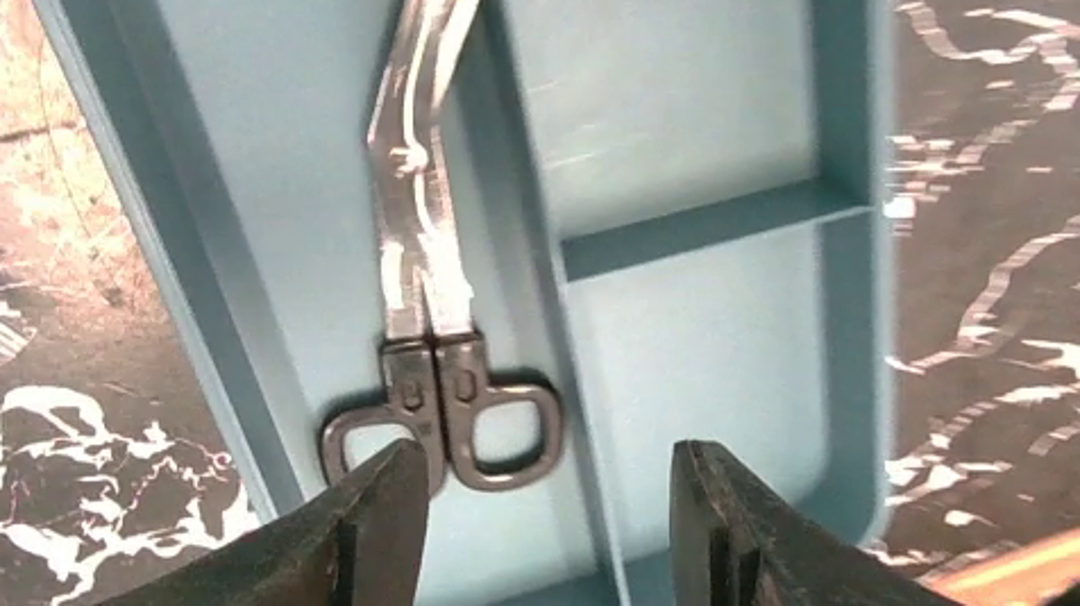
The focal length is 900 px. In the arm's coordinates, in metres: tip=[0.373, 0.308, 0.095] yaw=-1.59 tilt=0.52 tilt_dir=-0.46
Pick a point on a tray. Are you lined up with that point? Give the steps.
Tray: at (709, 321)
Going straight down, the gripper lands at: (477, 295)
Gap right in the picture ≈ 0.062 m
Gap up in the picture ≈ -0.013 m
Picture right, in the arm's axes = (cos(yaw), sin(yaw)) = (cos(-1.59), sin(-1.59)) = (-0.019, -1.000)
Picture up, in the arm's axes = (-sin(yaw), cos(yaw)) = (1.000, -0.019)
Move = gap right * picture right + gap up * picture up = 0.062 * (-0.019, -1.000) + (-0.013) * (1.000, -0.019) = (-0.014, -0.062) m
New position = tip + move = (0.373, 0.308) + (-0.014, -0.062) = (0.359, 0.246) m
Length of the move = sqrt((-0.014)^2 + (-0.062)^2) = 0.064 m
Lined up (within 0.02 m)? 0.064 >= 0.02, so no
